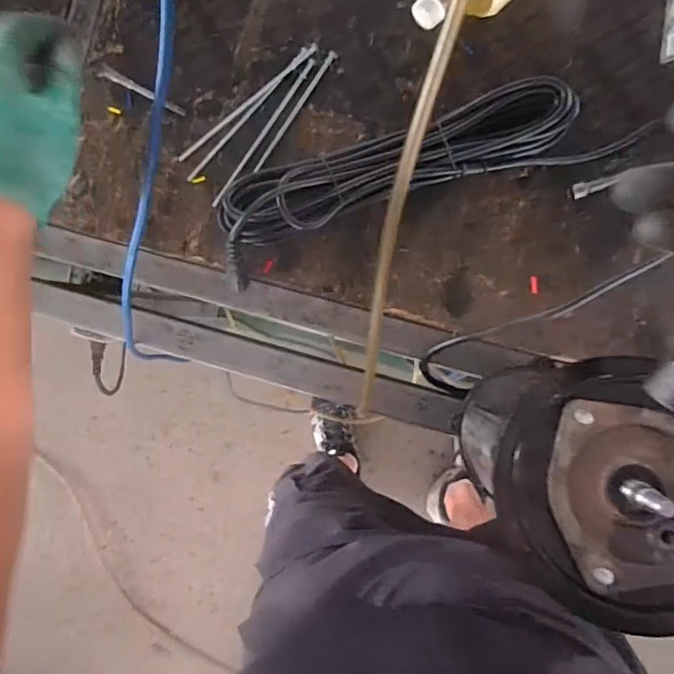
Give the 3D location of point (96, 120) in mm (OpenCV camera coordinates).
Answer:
(-271, -244, 559)

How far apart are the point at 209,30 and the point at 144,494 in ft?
3.83

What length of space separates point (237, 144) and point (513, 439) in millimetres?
414

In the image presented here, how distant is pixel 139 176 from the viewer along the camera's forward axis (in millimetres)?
568

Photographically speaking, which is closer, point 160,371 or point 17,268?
point 17,268

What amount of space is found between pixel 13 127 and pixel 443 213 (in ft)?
1.29

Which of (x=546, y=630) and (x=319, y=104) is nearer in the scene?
(x=546, y=630)

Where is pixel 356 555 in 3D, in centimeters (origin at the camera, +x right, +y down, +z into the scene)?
(1.3, 19.0, 51.5)

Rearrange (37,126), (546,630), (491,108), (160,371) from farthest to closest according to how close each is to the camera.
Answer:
(160,371) → (491,108) → (546,630) → (37,126)

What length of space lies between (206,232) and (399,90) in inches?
10.17

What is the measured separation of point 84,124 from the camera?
0.56 m

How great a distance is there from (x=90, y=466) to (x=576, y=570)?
1379 mm

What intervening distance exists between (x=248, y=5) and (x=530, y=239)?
15.66 inches

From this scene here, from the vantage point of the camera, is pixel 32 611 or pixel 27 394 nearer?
pixel 27 394

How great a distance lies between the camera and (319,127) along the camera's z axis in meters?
0.57

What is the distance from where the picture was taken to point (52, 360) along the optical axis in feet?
4.42

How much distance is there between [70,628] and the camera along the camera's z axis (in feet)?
4.67

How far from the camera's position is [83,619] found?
1435 mm

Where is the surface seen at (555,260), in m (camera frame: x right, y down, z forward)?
(0.219, -0.083, 0.576)

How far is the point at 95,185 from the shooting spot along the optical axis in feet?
1.85

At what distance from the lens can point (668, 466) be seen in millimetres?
328

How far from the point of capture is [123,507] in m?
1.43

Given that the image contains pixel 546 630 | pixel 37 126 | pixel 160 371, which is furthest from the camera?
pixel 160 371
